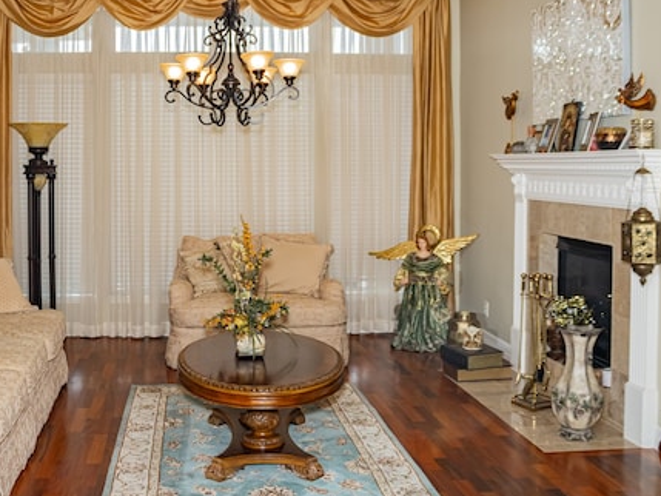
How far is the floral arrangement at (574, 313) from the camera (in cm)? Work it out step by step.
Edge pixels: (547, 312), (592, 311)
Real span ~ 25.3 cm
Span in pixels = sqrt((592 - 547)**2 + (312 - 311)**2) = 45 px
Focal length ~ 730 px
Depth = focal length * real span / span in pixels = 730 * 25.3 / 45 = 410.4 cm
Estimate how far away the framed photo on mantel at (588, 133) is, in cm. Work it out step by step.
Edge pixels: (593, 112), (582, 150)
Real span ~ 22.7 cm
Span in pixels = sqrt((593 - 582)**2 + (150 - 112)**2) = 40 px
Depth = focal length * real span / span in pixels = 730 * 22.7 / 40 = 414.3 cm
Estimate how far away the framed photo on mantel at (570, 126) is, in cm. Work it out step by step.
Edge pixels: (573, 100), (563, 151)
Real span ~ 30.9 cm
Span in pixels = sqrt((573 - 563)**2 + (151 - 100)**2) = 52 px
Depth = focal length * real span / span in pixels = 730 * 30.9 / 52 = 433.8 cm
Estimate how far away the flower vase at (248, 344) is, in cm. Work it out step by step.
Edge pixels: (235, 345), (265, 345)
Real span ~ 15.5 cm
Span in pixels = 265 - 235 = 30 px
Depth = focal length * real span / span in pixels = 730 * 15.5 / 30 = 377.2 cm
